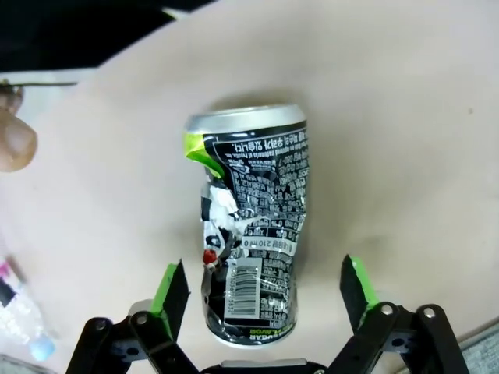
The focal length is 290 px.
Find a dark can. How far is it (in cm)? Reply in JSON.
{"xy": [249, 226], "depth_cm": 11.3}
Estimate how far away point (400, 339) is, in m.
0.085
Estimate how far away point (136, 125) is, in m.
0.146
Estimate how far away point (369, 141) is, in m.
0.131
